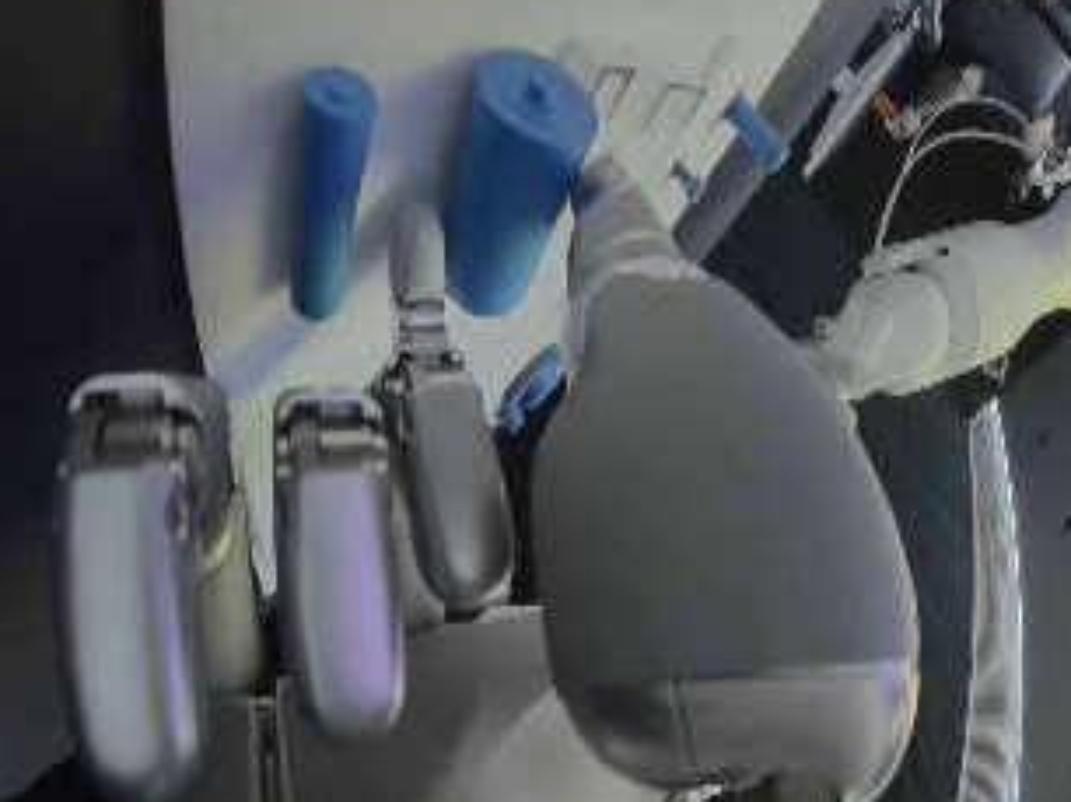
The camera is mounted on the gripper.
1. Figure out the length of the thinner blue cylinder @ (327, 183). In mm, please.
49 millimeters
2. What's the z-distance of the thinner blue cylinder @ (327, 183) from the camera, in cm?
9 centimeters
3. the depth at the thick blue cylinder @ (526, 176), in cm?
11 centimeters
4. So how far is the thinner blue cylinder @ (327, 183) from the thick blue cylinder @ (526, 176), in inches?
2 inches
